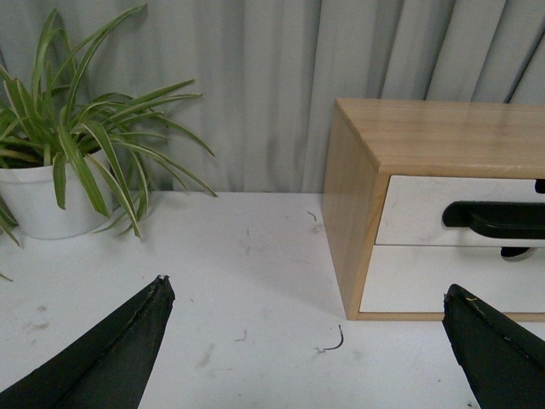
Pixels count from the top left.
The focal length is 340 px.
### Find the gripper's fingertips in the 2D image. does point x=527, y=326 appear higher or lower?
In the 2D image, point x=527, y=326 appears lower than the gripper's fingertips.

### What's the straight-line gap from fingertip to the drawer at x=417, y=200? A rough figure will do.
The drawer at x=417, y=200 is located 26 cm from the end effector's fingertips.

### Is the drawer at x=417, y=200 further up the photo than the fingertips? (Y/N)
Y.

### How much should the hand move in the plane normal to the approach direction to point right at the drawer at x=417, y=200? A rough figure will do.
The in-plane displacement from the gripper axis to the drawer at x=417, y=200 amounts to 13 cm to the right and 9 cm down.

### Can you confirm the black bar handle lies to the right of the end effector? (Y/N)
Y

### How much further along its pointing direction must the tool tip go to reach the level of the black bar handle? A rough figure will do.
Along the gripper's pointing direction, the black bar handle lies ahead of the fingertips by 19 cm.

